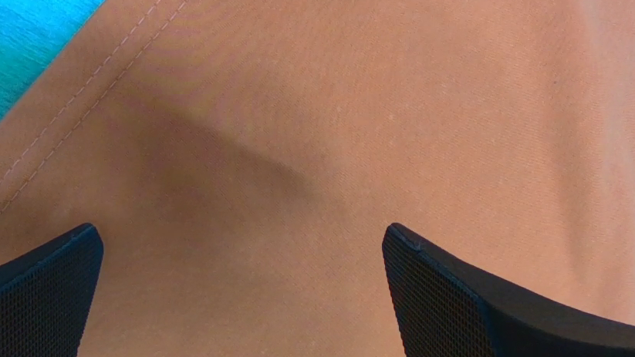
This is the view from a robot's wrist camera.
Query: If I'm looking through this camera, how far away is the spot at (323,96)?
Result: 0.174 m
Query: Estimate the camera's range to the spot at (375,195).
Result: 0.191 m
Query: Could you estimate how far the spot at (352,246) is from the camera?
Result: 0.192 m
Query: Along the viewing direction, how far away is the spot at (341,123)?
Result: 0.179 m
